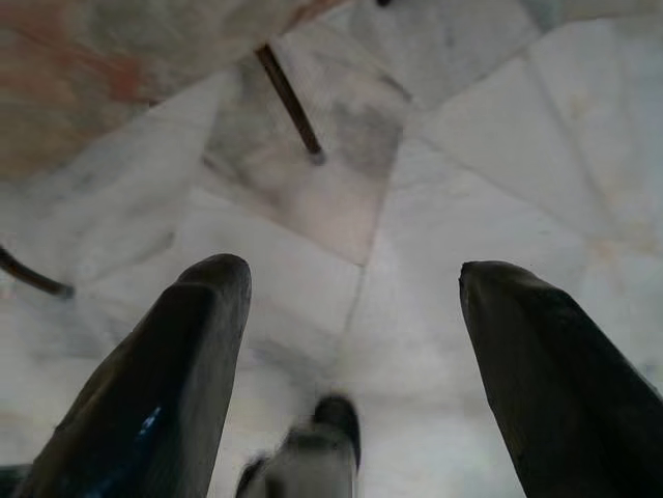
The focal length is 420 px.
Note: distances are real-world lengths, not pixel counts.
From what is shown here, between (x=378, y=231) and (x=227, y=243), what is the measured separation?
0.249 m

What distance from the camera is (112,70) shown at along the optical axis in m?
0.405

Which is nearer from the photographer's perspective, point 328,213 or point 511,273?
point 511,273

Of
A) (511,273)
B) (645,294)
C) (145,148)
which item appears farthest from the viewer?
(145,148)

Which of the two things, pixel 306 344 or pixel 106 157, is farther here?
pixel 106 157

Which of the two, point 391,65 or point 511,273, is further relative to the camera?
point 391,65

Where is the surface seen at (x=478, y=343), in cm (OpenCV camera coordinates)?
(3.4, 2.3, 9.5)

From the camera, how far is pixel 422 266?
66.1 centimetres

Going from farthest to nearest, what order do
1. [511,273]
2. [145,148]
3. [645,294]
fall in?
[145,148]
[645,294]
[511,273]

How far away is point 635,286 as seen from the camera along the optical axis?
64.8cm

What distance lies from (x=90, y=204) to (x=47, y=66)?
461mm

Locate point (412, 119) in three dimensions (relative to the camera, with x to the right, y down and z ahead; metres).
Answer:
(0.139, -0.206, 0.692)

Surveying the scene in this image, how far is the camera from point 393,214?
0.675 m

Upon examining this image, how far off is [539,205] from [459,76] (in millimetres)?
253

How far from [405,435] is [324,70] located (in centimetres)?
60.6

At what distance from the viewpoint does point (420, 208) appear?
0.674 metres

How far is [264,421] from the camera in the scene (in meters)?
0.643

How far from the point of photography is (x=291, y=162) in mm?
698

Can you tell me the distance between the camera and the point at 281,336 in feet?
2.159

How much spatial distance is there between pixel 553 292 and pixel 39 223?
3.026 ft

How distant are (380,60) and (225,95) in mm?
275

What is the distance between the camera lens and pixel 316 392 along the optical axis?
643mm

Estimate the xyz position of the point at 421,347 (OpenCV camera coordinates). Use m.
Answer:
(0.142, 0.160, 0.643)
